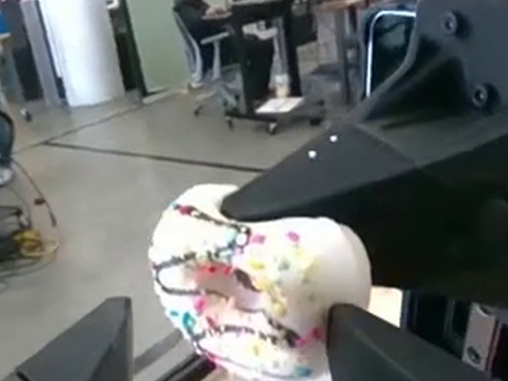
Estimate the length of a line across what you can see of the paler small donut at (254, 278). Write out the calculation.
Actual size ≈ 3.1 cm
Edges: (225, 366), (276, 220)
Size in the image = √((276 − 225)² + (366 − 220)²) = 155 px
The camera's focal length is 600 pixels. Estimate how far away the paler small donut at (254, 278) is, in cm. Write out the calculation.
Depth = focal length × actual size ÷ size in the image = 600 × 3.1 ÷ 155 = 12.0 cm
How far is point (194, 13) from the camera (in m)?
4.772
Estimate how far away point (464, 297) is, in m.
0.138
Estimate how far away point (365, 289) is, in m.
0.114
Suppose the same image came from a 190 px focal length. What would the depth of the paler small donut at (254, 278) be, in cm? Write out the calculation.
Depth = focal length × actual size ÷ size in the image = 190 × 3.1 ÷ 155 = 3.8 cm
